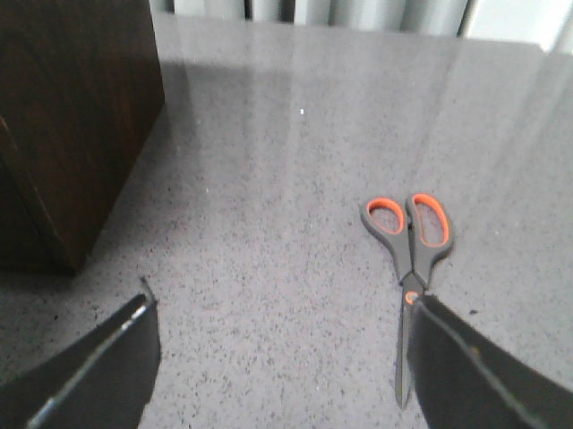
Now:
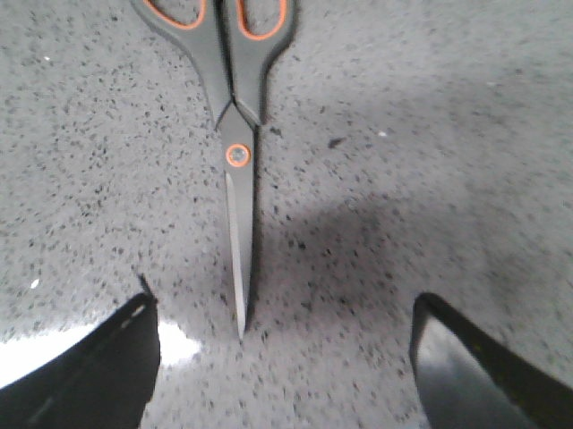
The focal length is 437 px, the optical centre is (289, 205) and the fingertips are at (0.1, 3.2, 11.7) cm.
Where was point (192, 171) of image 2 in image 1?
[380, 303]
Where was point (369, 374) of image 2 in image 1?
out of view
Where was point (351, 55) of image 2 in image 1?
[485, 270]
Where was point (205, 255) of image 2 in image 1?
[382, 352]
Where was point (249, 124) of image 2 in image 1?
[420, 284]
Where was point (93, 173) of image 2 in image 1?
[323, 289]
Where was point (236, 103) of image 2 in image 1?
[414, 273]
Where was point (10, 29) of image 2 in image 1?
[296, 216]
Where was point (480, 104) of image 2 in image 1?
out of view
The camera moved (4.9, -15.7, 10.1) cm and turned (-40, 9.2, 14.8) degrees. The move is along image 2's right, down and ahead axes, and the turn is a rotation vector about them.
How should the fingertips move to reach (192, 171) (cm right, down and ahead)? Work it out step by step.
Same point in image 1: (380, 303)
Lens distortion: small
Without the rotation = (380, 303) rotated by (40, -9.2, -14.8) degrees = (293, -38)
Disparity in y = -38 - 171 = -209 px
Pixels from centre = -38 - 205 = -243 px
Depth = (focal length · move down - pixels from centre · move ahead) / disparity = (437 · (-15.7) - (-243) · 10.1) / (-209) = (-6860.9 - (-2454.3)) / (-209) = -4406.6 / (-209) = 21.1 cm
Right of the camera = (x - centre x) · depth / focal length = (192 - 289) · 21.1 / 437 = -4.7 cm
Down from the camera = (y - centre y) · depth / focal length = (171 - 205) · 21.1 / 437 = -1.6 cm
Offset = (right, down, depth) - fingertips = (-4.7, -1.6, 21.1) - (0.1, 3.2, 11.7) = (-4.8, -4.8, 9.4) cm
Would closing now pinch that exact spot? no
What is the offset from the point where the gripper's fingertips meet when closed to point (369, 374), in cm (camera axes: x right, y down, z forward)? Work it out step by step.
Same point in image 1: out of view, so can't triangulate
Depth ≈ 20.8 cm
Right of the camera = (x - centre x) · depth / focal length = (369 - 289) · 20.8 / 437 = 3.8 cm
Down from the camera = (y - centre y) · depth / focal length = (374 - 205) · 20.8 / 437 = 8.0 cm
Offset = (right, down, depth) - fingertips = (3.8, 8.0, 20.8) - (0.1, 3.2, 11.7) = (3.7, 4.8, 9.1) cm
Would closing now pinch that exact spot? no
